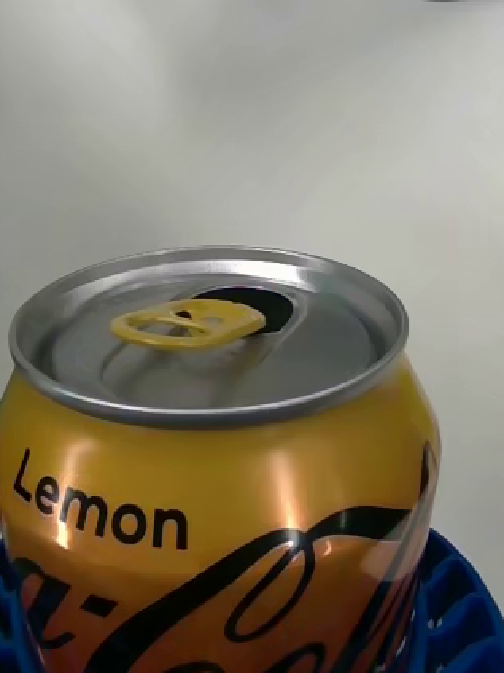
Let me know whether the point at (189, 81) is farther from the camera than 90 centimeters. nope
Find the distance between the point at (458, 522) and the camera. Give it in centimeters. Approximately 36.1 centimeters.
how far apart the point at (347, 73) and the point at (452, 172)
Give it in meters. Around 0.126 meters.
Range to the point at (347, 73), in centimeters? 49.7 centimeters from the camera.
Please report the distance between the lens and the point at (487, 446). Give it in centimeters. Looks like 37.3 centimeters.
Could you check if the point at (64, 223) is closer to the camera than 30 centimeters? nope
